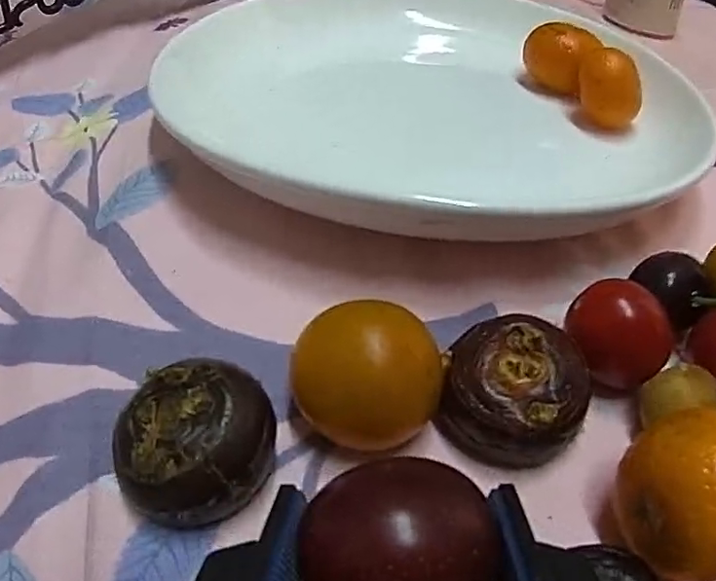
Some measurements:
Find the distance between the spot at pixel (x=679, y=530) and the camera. 10.2 centimeters
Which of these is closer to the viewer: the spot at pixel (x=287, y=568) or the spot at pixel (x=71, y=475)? The spot at pixel (x=287, y=568)
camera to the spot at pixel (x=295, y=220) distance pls 21.3 centimeters
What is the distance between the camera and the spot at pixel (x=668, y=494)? 10.6 centimeters
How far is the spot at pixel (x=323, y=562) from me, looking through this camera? 10.1 centimeters
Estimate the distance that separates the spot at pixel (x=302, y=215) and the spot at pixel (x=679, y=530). 16.1 centimeters
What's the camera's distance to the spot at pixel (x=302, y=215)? 21.5 centimeters
